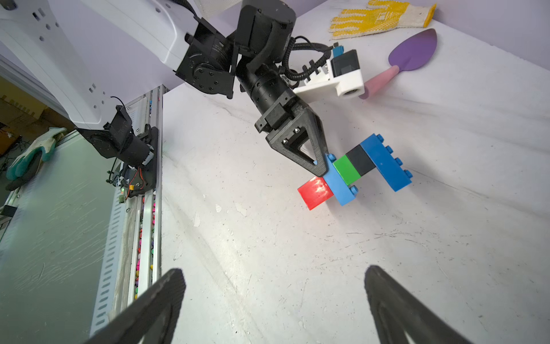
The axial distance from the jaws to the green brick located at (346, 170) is 15 cm.
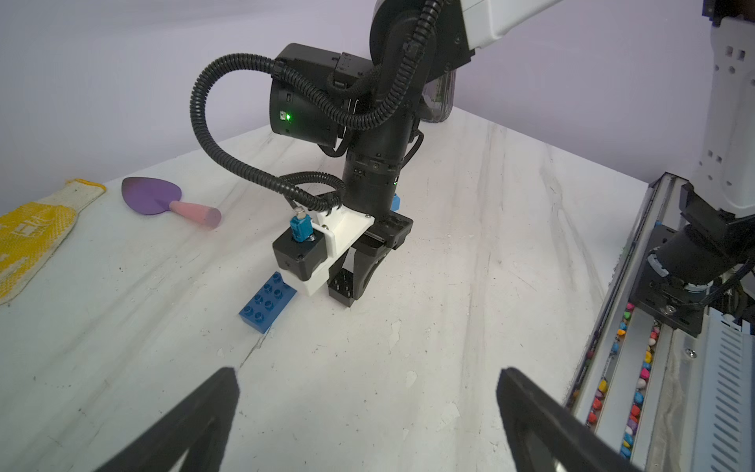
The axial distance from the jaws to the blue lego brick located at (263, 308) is 18 cm.
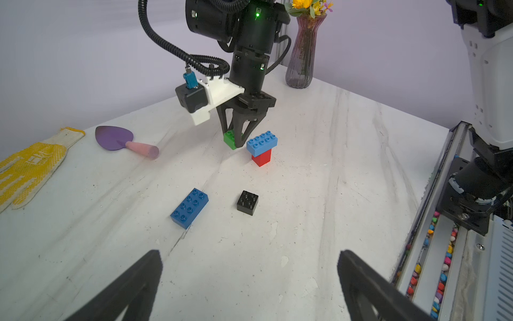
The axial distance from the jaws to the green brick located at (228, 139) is 27 cm.
